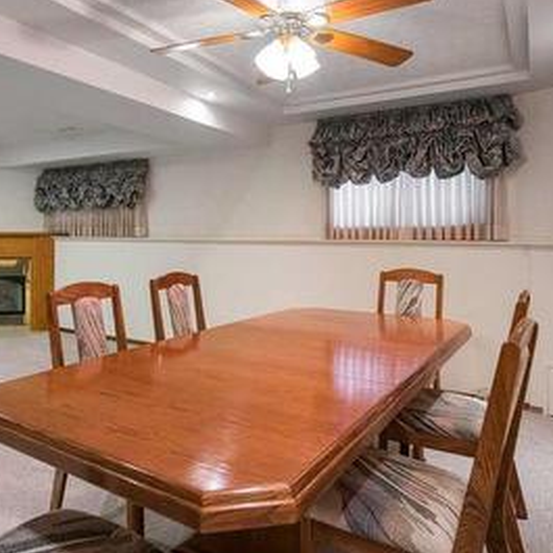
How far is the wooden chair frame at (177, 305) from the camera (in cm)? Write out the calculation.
Edge pixels: (172, 271), (181, 336)
Physical size ≈ 32.5 cm
Size in the image = √((181 − 172)² + (336 − 271)²) = 66 px
Focal length ≈ 530 px
Distance from the camera = focal length × physical size / size in the image = 530 × 32.5 / 66 = 261.0 cm
